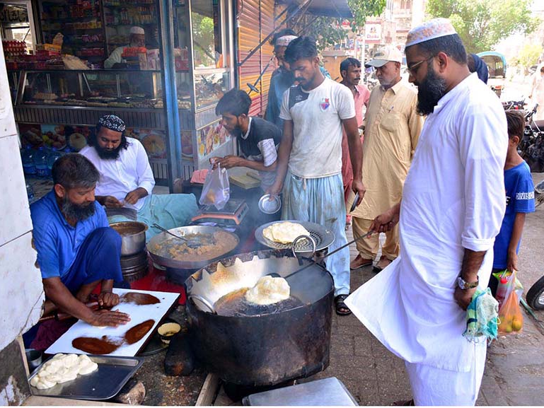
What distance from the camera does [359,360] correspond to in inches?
130

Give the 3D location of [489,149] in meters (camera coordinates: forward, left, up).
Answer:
(1.79, -0.94, 0.24)

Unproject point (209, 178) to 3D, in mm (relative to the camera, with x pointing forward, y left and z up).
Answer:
(4382, 674, 272)

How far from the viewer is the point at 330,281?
2743mm

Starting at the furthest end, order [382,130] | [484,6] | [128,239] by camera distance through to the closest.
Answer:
1. [484,6]
2. [382,130]
3. [128,239]

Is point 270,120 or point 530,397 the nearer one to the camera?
point 530,397

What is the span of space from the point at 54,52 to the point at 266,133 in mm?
5495

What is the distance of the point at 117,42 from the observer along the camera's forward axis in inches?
344

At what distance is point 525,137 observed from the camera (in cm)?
797

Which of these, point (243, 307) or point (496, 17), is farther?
point (496, 17)

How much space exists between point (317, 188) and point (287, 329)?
1.78m

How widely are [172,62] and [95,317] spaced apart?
366 cm

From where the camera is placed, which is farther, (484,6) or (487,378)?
(484,6)

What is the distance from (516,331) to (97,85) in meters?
6.88

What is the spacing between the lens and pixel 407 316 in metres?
2.32

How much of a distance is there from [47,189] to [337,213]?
5.46 meters

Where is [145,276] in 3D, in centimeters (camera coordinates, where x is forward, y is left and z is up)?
(373, 115, -66)

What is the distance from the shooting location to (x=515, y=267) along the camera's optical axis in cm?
304

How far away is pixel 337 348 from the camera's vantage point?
3.47m

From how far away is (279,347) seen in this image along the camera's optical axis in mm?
2284

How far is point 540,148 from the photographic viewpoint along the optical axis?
7712 mm

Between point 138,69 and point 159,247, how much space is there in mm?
4182

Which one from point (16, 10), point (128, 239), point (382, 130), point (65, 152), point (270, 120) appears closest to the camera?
point (128, 239)
